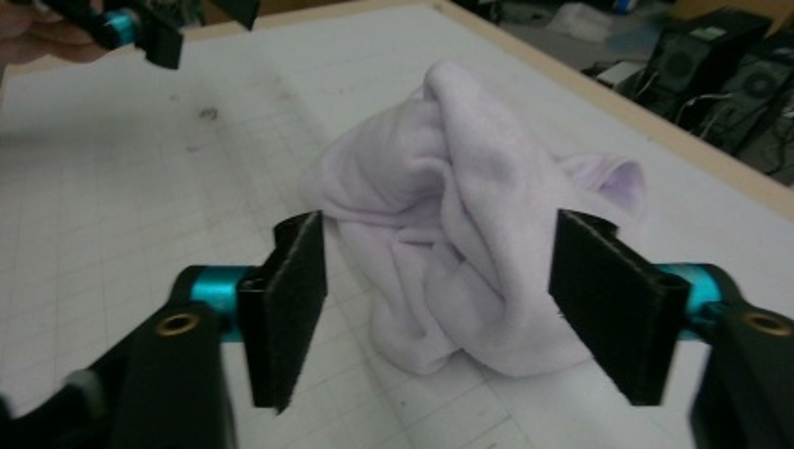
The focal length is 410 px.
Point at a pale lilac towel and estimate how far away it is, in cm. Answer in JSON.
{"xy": [442, 188], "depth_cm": 21.5}
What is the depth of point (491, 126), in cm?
19.8
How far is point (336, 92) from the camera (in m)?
0.41
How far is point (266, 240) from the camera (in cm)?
26.8
